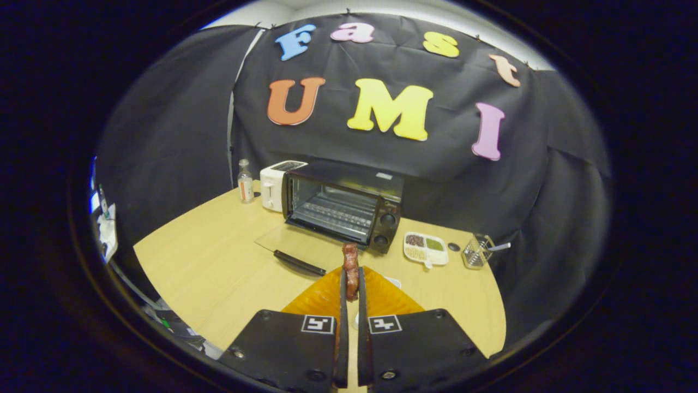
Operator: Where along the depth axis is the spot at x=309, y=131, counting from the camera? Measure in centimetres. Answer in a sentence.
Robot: The estimated depth of the spot at x=309, y=131 from the camera is 75.5cm.
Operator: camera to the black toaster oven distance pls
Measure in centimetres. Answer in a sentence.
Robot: The black toaster oven sits 65.8cm from the camera.
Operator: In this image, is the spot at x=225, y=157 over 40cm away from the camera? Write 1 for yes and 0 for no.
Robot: 1
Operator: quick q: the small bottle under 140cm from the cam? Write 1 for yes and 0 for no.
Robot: 1
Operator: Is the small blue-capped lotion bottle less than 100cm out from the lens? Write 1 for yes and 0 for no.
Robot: I can't find the small blue-capped lotion bottle in this picture.
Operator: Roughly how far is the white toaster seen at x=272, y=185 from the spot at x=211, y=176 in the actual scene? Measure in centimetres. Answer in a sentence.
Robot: Measured in 3D, the distance from the white toaster seen at x=272, y=185 to the spot at x=211, y=176 is 71.4cm.
